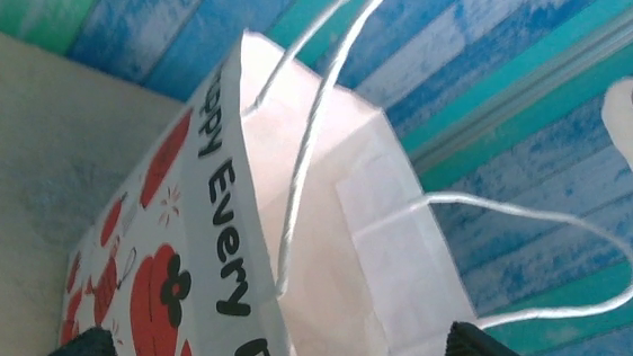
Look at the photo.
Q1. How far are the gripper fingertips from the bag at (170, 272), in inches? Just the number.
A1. 4.3

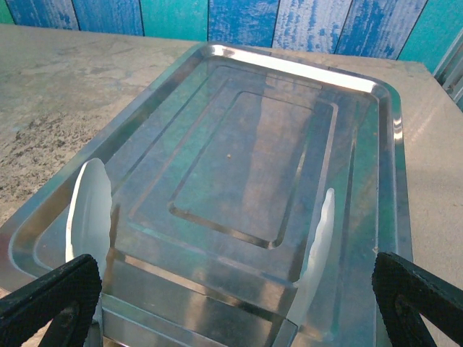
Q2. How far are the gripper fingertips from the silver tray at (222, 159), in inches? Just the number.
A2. 6.4

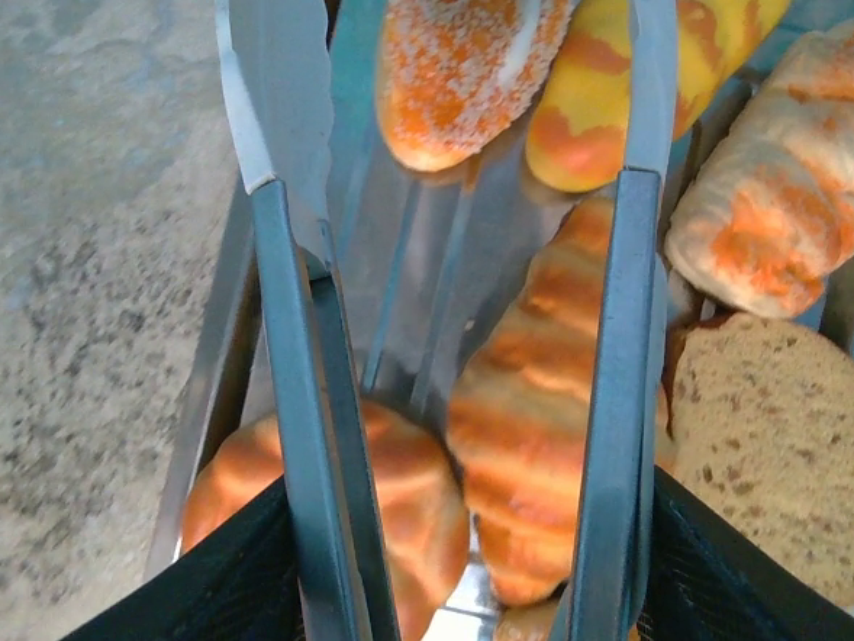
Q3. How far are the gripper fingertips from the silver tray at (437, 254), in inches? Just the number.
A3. 5.7

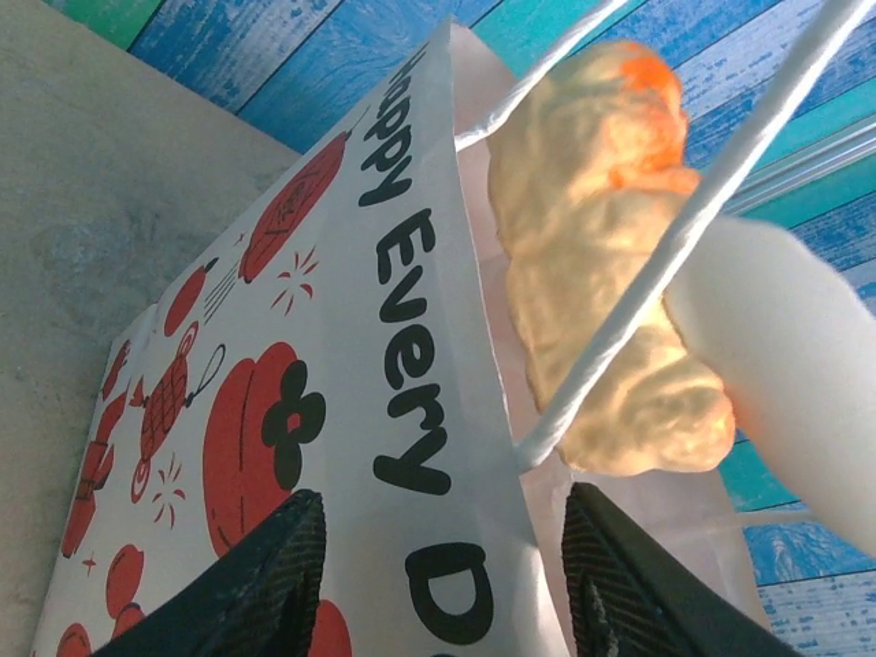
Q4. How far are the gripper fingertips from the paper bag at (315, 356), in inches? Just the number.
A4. 2.2

